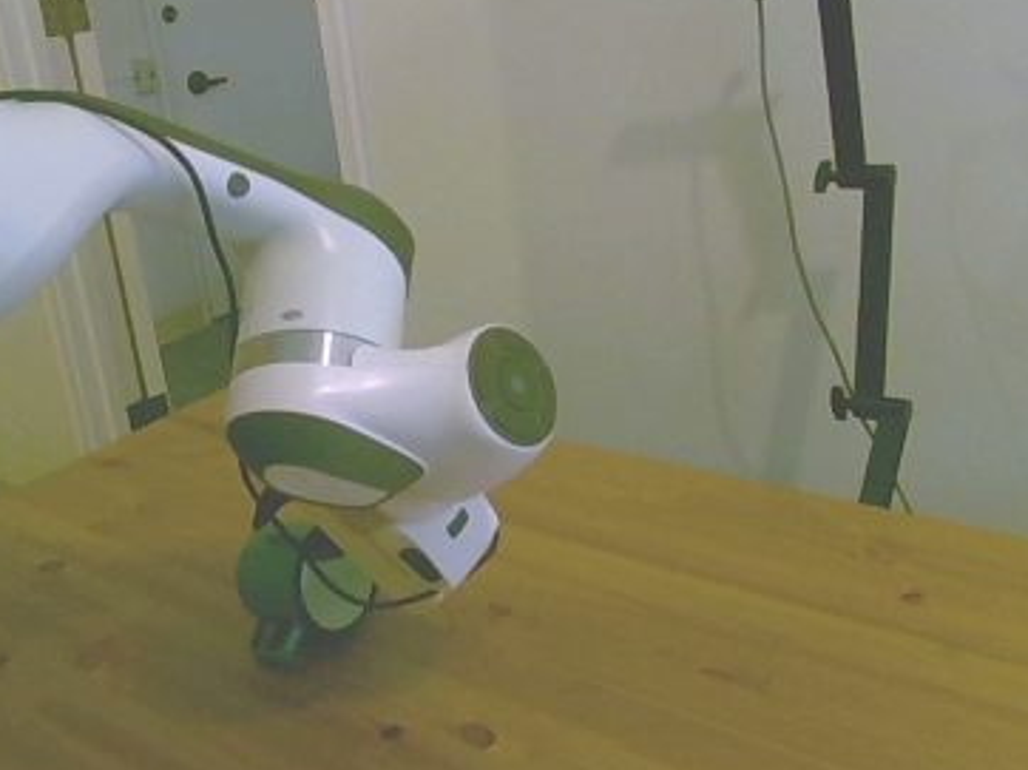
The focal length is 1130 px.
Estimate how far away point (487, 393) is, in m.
0.592
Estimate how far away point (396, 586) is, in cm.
78.0
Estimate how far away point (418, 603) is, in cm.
77.3
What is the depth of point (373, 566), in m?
0.782
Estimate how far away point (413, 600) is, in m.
0.777
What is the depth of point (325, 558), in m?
0.832
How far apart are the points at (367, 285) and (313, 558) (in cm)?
30.4
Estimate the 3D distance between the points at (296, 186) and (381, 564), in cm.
29.1
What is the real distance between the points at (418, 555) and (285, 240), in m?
0.223
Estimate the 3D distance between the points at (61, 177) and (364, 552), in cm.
38.8
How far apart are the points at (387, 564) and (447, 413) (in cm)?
22.1
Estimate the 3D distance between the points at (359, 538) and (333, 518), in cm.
2.2
